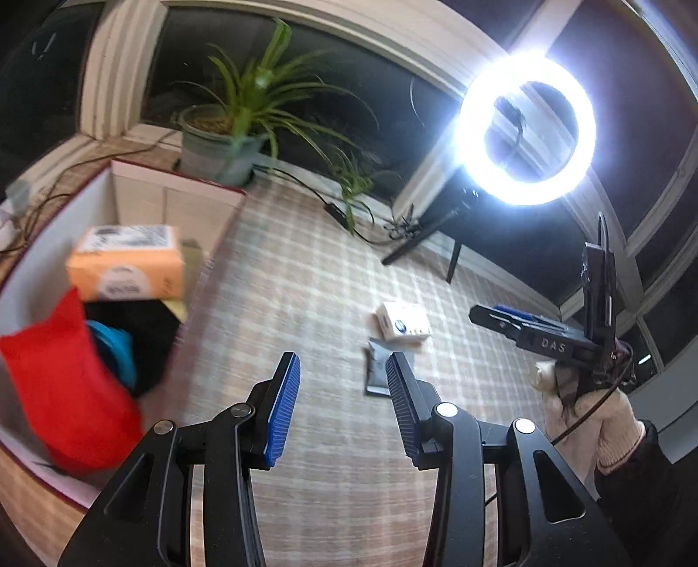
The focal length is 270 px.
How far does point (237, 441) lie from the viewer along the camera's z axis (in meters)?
0.06

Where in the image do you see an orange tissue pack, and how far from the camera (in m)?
(127,268), 0.156 m

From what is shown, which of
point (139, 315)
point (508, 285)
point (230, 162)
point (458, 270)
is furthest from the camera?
point (508, 285)

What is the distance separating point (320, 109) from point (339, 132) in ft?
0.20

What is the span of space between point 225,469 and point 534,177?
515 mm

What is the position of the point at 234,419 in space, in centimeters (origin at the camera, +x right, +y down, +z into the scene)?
(-3.3, 3.9, 6.9)

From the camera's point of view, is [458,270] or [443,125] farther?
[458,270]

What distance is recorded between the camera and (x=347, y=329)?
34.2 centimetres

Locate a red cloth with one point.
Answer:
[66,393]

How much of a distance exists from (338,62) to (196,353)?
49.7cm

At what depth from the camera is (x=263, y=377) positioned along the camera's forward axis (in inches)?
9.97

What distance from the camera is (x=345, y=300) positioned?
1.218 feet

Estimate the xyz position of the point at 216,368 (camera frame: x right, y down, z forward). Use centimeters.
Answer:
(-12.8, 7.8, 23.6)

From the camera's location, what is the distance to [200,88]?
0.36 m

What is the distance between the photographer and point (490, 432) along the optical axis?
66mm

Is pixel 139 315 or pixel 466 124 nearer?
pixel 139 315

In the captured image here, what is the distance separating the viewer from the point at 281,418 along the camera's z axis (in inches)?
3.17

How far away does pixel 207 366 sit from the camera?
9.15 inches

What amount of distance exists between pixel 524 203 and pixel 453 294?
0.24 m
